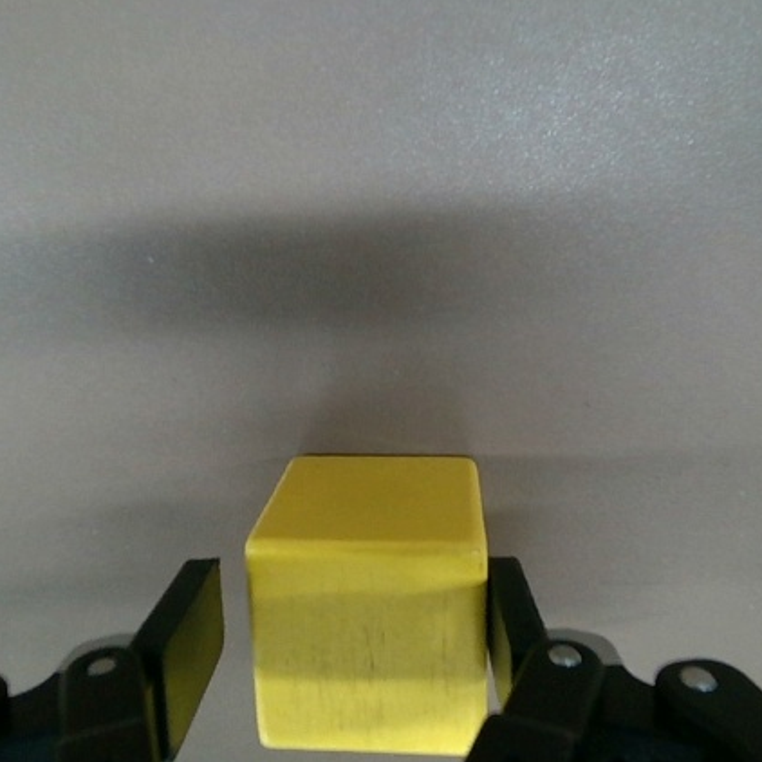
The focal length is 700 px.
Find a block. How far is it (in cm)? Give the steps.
Position in the image: (367, 622)
Opposite edges: (250, 606), (485, 603)
Span in the image = sqrt((485 - 250)**2 + (606 - 603)**2) = 235 px
Actual span ~ 4.9 cm
Distance from the camera = focal length * actual span / span in the image = 700 * 4.9 / 235 = 14.6 cm
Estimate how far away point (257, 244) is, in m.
0.177
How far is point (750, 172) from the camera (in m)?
0.165
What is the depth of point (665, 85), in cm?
16.2
